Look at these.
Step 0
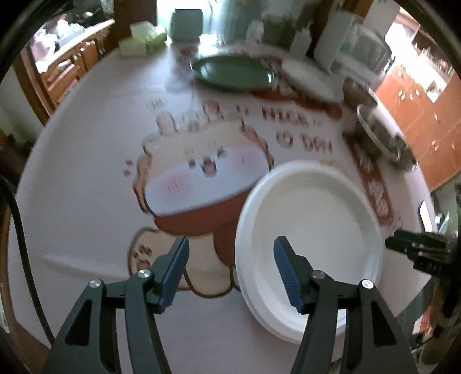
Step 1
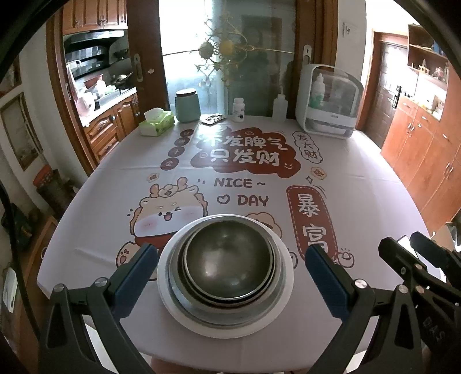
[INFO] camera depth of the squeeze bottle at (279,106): 662 millimetres
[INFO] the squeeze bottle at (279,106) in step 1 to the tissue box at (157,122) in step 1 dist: 507 millimetres
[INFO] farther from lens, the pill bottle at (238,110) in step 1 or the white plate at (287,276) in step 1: the pill bottle
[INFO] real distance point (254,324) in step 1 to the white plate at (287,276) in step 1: 94 millimetres
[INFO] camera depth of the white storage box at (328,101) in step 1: 546 millimetres
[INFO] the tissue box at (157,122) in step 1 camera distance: 618 millimetres
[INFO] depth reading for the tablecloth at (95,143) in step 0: 201 millimetres
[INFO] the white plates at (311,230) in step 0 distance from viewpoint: 199 millimetres
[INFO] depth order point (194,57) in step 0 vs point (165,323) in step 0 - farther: point (194,57) in step 0
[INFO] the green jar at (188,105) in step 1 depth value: 667 millimetres
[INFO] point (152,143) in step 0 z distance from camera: 215 millimetres
